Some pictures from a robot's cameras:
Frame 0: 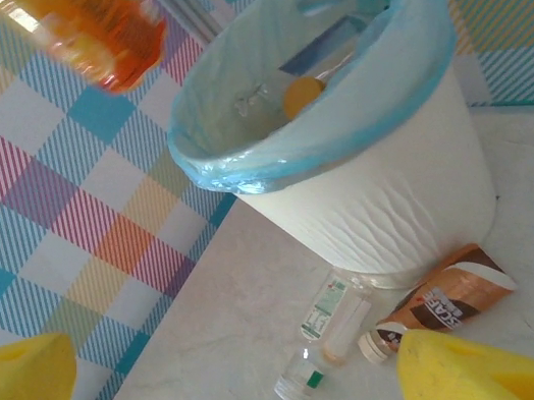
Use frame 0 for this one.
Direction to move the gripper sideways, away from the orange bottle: right.
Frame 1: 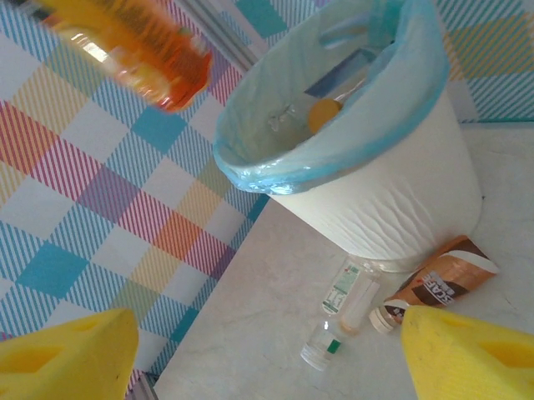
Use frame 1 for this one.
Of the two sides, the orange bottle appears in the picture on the left.
